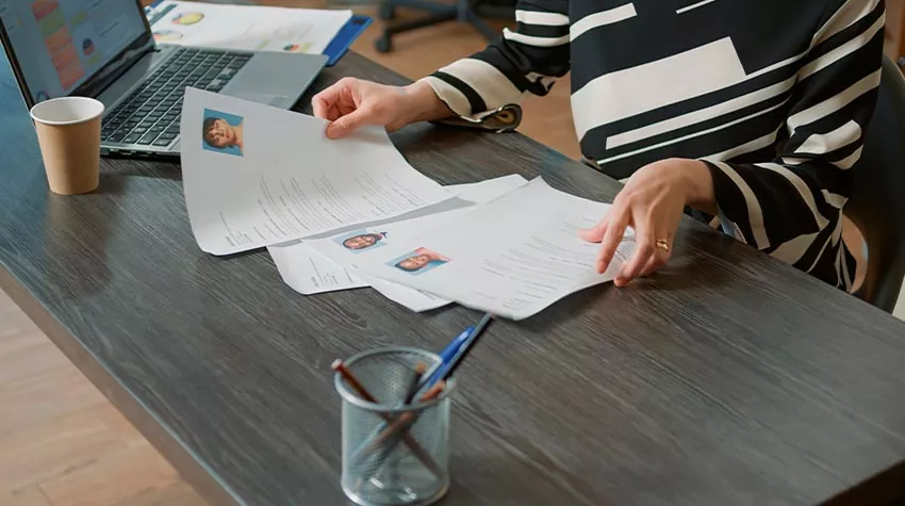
Measured end to end, the sheet of paper @ (x=504, y=253) is approximately 0.3 metres.
Looking through the camera, the pencil @ (x=387, y=417) is about 1.3 metres away.
Judging from the image, the paper coffee cup @ (x=69, y=143) is about 0.1 metres long.
A straight line from the blue pen @ (x=427, y=376) to the laptop keyboard @ (x=167, y=96) would be 0.8 metres long.
Looking through the camera, the blue pen @ (x=427, y=376) is about 1.4 metres away.
